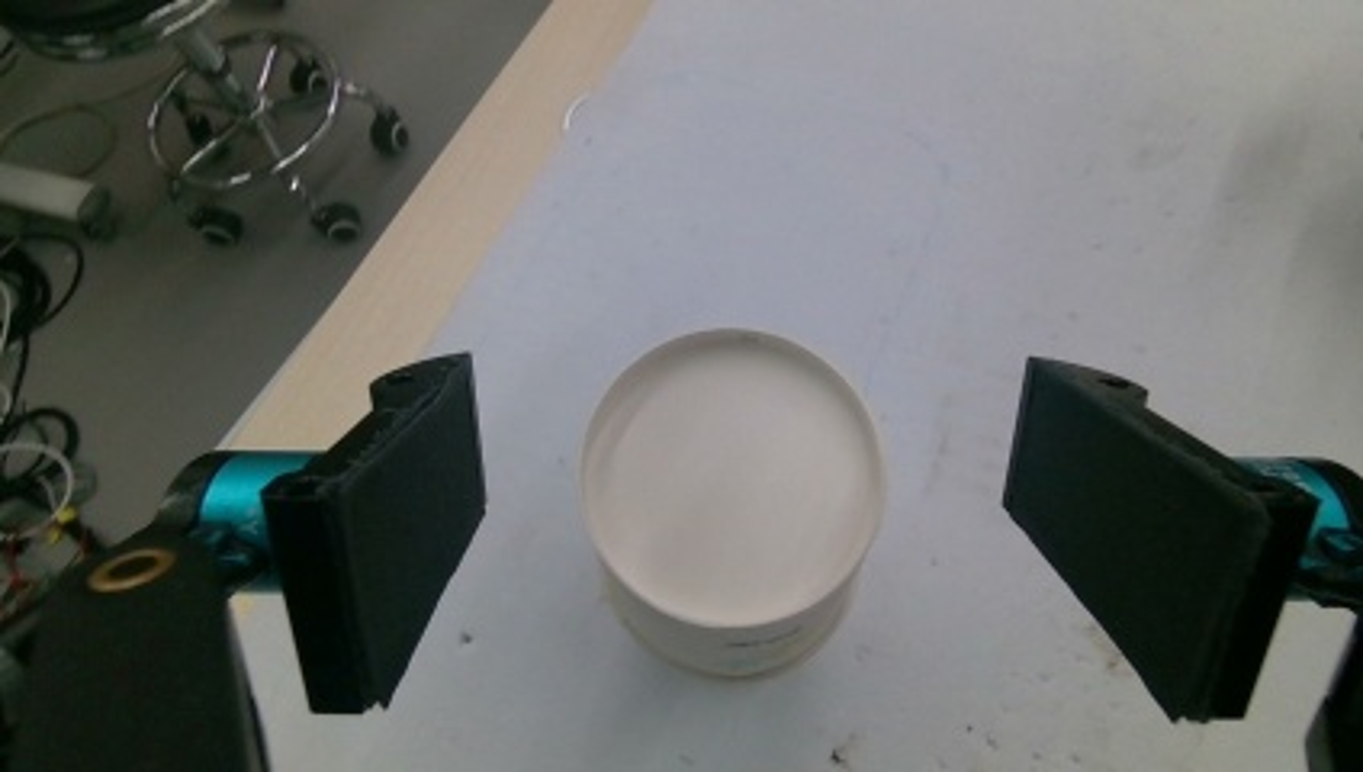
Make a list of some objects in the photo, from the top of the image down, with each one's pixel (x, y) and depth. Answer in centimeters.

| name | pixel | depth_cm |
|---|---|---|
| black wheeled stool | [245, 107] | 113.0 |
| white round container | [734, 487] | 12.6 |

